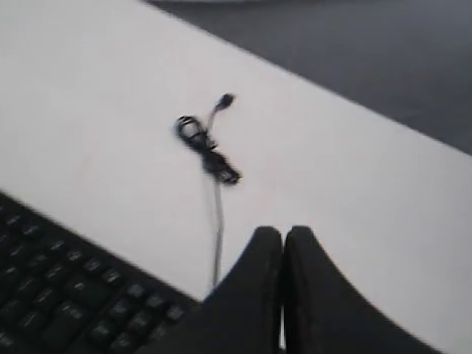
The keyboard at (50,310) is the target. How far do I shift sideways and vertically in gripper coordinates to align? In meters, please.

0.166 m left and 0.169 m down

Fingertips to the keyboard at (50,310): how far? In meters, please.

0.316 m

